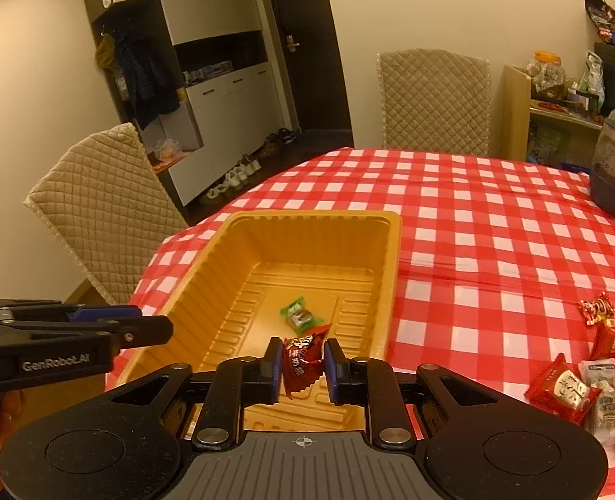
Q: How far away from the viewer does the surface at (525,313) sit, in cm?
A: The surface at (525,313) lies at roughly 27.0 centimeters from the camera.
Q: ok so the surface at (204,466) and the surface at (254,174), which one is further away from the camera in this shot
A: Comparing the surface at (204,466) with the surface at (254,174), the object at greater depth is the surface at (254,174).
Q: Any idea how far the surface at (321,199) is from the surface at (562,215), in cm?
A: A string stretched from the surface at (321,199) to the surface at (562,215) would measure 41.7 centimeters.
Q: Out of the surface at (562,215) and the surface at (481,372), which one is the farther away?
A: Between the surface at (562,215) and the surface at (481,372), the more distant from the lens is the surface at (562,215).
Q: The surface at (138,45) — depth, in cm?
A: By my estimate, the surface at (138,45) is 159.9 centimeters from the camera.
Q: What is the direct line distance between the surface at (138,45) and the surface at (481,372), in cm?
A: As the crow flies, the surface at (138,45) to the surface at (481,372) is 248.0 centimeters.
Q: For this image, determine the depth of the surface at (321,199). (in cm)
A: By my estimate, the surface at (321,199) is 52.3 centimeters from the camera.
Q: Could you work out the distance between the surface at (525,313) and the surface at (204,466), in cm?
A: A string stretched from the surface at (525,313) to the surface at (204,466) would measure 34.1 centimeters.
